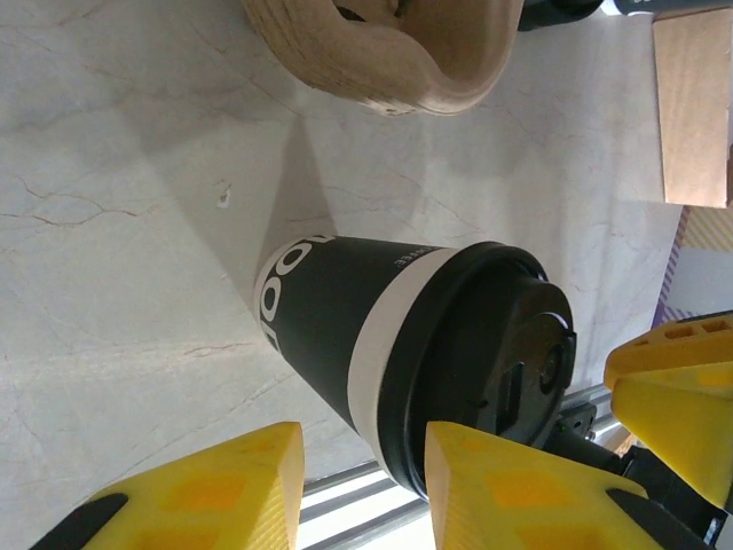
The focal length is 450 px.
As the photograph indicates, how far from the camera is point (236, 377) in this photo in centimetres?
22.4

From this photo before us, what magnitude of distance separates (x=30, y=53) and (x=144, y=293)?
9.3 centimetres

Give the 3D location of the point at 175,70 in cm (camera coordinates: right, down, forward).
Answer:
(-7.3, -8.1, 17.6)

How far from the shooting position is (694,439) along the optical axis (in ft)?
0.434

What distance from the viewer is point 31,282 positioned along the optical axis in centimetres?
16.3

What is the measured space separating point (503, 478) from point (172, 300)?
0.543ft

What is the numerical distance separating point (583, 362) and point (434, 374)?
1.376 feet

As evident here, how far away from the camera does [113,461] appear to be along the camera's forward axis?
0.642 feet

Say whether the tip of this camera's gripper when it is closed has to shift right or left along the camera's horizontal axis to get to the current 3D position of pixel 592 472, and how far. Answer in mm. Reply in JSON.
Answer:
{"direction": "right", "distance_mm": 35}

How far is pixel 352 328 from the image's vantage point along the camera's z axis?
0.147 metres

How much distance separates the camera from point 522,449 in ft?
0.249

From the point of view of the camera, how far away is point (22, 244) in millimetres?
158

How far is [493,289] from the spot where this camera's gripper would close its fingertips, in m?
0.064

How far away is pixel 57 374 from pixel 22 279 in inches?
1.58

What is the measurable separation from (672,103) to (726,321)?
1.177 feet

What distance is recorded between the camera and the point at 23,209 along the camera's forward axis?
0.156 m

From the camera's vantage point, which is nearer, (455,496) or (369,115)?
(455,496)

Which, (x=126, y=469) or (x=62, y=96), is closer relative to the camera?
(x=62, y=96)

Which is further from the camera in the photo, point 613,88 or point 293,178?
point 613,88

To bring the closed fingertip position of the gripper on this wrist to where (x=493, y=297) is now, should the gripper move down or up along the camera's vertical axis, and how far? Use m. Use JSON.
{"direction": "up", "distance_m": 0.029}

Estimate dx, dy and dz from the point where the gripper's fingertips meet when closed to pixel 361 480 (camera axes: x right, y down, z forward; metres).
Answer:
(0.000, 0.101, 0.207)

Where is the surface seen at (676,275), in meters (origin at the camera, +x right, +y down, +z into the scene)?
(0.452, -0.001, 0.636)

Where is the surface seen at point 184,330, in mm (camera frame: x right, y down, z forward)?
(-79, 24, 202)

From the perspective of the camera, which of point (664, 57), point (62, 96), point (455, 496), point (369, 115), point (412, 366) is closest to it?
point (455, 496)

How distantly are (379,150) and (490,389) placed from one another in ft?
0.529

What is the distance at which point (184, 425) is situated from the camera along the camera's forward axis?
8.38 inches

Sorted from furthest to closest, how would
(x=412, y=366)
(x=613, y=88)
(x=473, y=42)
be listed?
(x=613, y=88)
(x=473, y=42)
(x=412, y=366)
